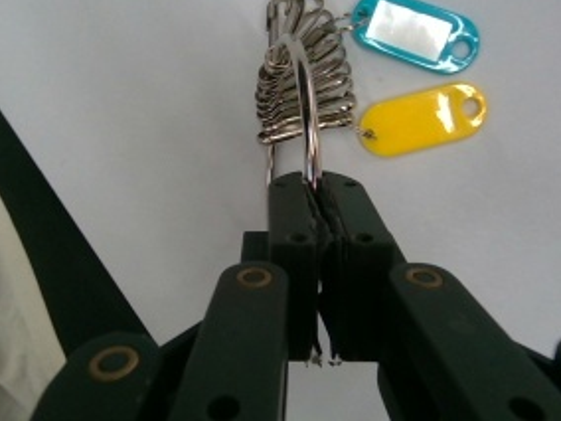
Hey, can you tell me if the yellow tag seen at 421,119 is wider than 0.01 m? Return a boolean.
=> true
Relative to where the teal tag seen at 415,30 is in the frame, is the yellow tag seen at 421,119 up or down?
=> down
